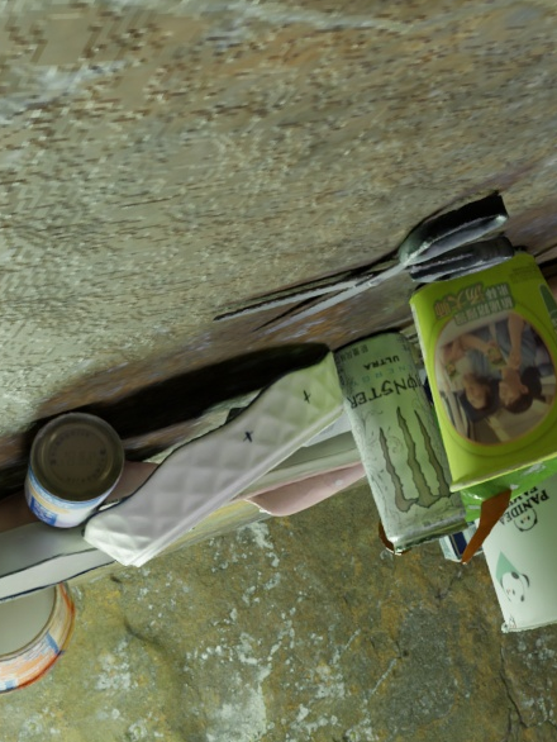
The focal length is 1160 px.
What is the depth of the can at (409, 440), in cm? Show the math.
Edges: (367, 337), (429, 540)
True size parallel to the image plane ≈ 14.9 cm
Size in the image = √((429 − 367)² + (540 − 337)²) = 212 px
Depth = focal length × true size ÷ size in the image = 1160 × 14.9 ÷ 212 = 81.5 cm
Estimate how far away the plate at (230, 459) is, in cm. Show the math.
Edges: (97, 550), (337, 376)
True size parallel to the image plane ≈ 19.8 cm
Size in the image = √((337 − 97)² + (550 − 376)²) = 296 px
Depth = focal length × true size ÷ size in the image = 1160 × 19.8 ÷ 296 = 77.6 cm
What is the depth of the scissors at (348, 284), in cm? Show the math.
Edges: (223, 320), (500, 193)
True size parallel to the image plane ≈ 15.4 cm
Size in the image = √((500 − 223)² + (320 − 193)²) = 305 px
Depth = focal length × true size ÷ size in the image = 1160 × 15.4 ÷ 305 = 58.6 cm
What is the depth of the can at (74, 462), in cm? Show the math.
Edges: (74, 412), (74, 526)
True size parallel to the image plane ≈ 7.1 cm
Size in the image = 526 − 412 = 114 px
Depth = focal length × true size ÷ size in the image = 1160 × 7.1 ÷ 114 = 72.2 cm
